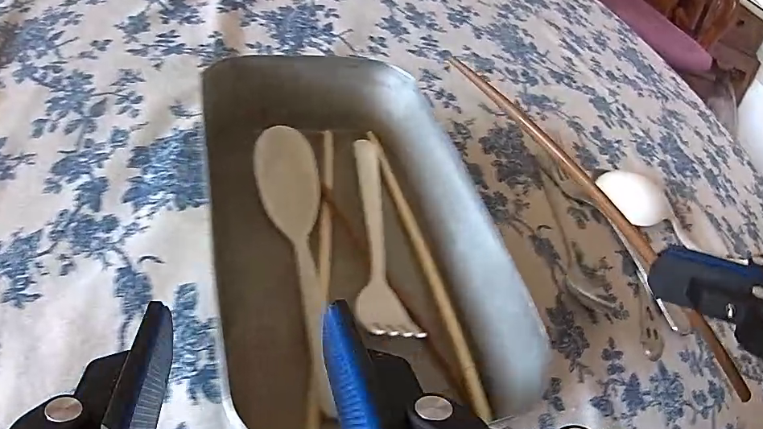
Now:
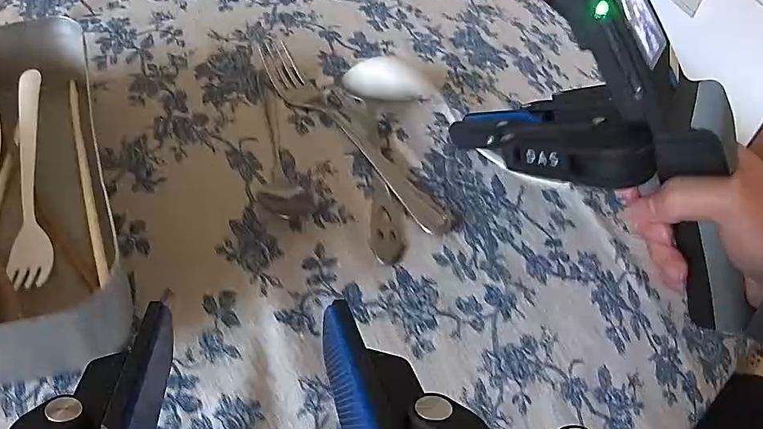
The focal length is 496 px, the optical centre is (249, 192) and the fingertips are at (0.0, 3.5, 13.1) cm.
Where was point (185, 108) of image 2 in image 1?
[484, 184]
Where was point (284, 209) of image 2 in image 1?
[585, 302]
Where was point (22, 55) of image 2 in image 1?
[332, 93]
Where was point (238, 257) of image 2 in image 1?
[558, 345]
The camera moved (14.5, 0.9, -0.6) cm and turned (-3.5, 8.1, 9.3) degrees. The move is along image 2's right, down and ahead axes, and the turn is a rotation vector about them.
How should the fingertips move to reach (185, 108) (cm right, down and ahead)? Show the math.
Match in image 1: (484, 184)
Lens distortion: too large to triangulate
Estimated depth ≈ 31.5 cm
Right of the camera = (x - centre x) × depth / focal length = (185 - 249) × 31.5 / 496 = -4.1 cm
Down from the camera = (y - centre y) × depth / focal length = (108 - 192) × 31.5 / 496 = -5.3 cm
From the fingertips = (right, down, depth) - fingertips = (-4.1, -5.3, 31.5) - (0.0, 3.5, 13.1) = (-4.1, -8.8, 18.4) cm
Between the fingers? no
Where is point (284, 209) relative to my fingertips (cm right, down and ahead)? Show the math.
Match in image 1: (585, 302)
Lens distortion: too large to triangulate
Estimated depth ≈ 26.7 cm
Right of the camera = (x - centre x) × depth / focal length = (284 - 249) × 26.7 / 496 = 1.9 cm
Down from the camera = (y - centre y) × depth / focal length = (209 - 192) × 26.7 / 496 = 0.9 cm
From the fingertips = (right, down, depth) - fingertips = (1.9, 0.9, 26.7) - (0.0, 3.5, 13.1) = (1.9, -2.6, 13.6) cm
Between the fingers? no
